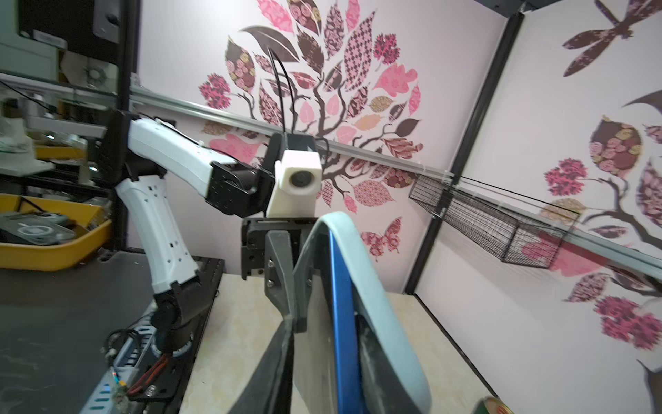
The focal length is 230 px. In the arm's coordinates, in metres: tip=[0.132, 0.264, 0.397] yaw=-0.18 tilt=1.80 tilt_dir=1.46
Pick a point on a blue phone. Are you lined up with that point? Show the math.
Blue phone: at (341, 304)
Spot straight below the gripper: (318, 329)
Gap right in the picture ≈ 0.001 m
Gap up in the picture ≈ -0.013 m, ignoring height (the point only appears above the landing spot because of the viewpoint)
Picture right, in the arm's axes = (cos(yaw), sin(yaw)) = (cos(-0.18), sin(-0.18)) = (0.984, -0.179)
Picture up, in the arm's axes = (-sin(yaw), cos(yaw)) = (0.179, 0.984)
Move = gap right × picture right + gap up × picture up = 0.001 × (0.984, -0.179) + (-0.013) × (0.179, 0.984) = (-0.001, -0.013) m
Goal = tip + move = (0.132, 0.264) + (-0.001, -0.013) = (0.131, 0.251) m
Length of the move = √((-0.001)² + (-0.013)²) = 0.013 m
Lined up (within 0.02 m)? 0.013 < 0.02, so yes
